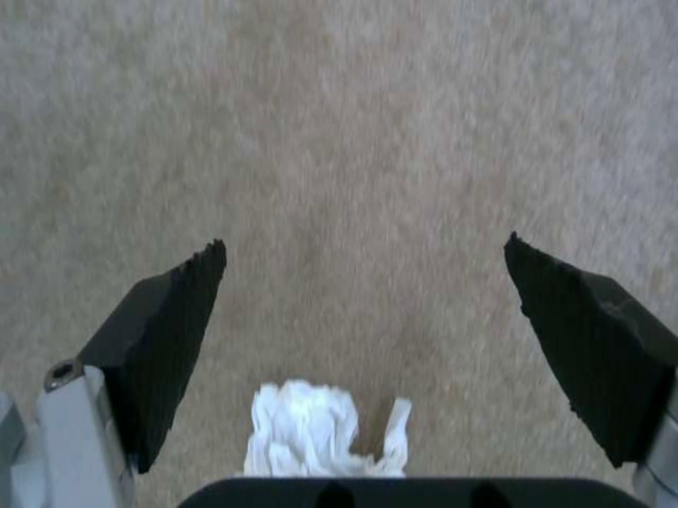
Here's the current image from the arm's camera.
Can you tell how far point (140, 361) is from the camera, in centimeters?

7.3

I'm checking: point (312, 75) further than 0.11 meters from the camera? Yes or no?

yes

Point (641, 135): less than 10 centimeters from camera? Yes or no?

no

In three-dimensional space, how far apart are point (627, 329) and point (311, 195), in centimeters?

18.6

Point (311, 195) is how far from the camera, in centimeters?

23.7

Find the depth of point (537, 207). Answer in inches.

9.6

